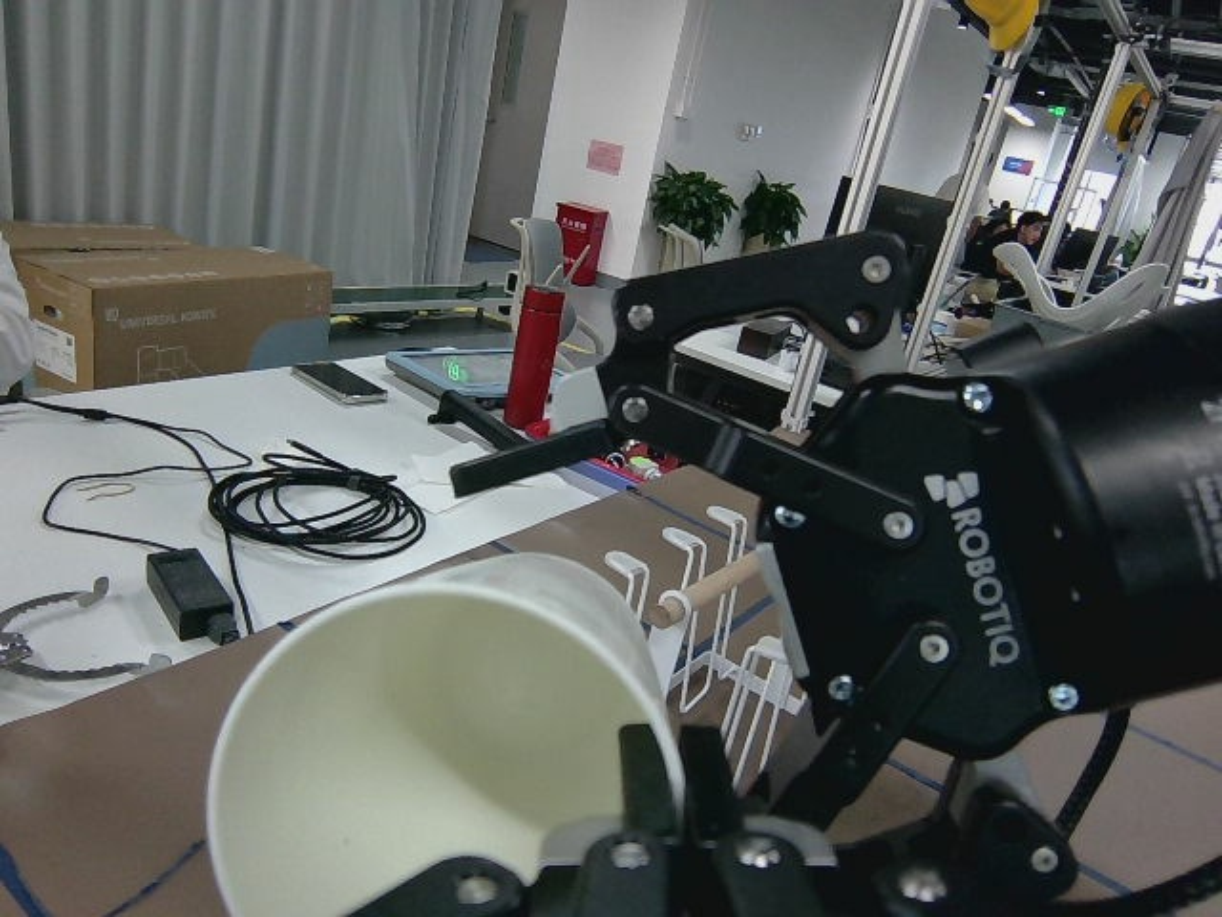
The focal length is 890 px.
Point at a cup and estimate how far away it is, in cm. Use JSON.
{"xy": [434, 721], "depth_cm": 20.9}
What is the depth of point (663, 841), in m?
0.118
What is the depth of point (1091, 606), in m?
0.159
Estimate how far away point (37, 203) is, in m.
3.103
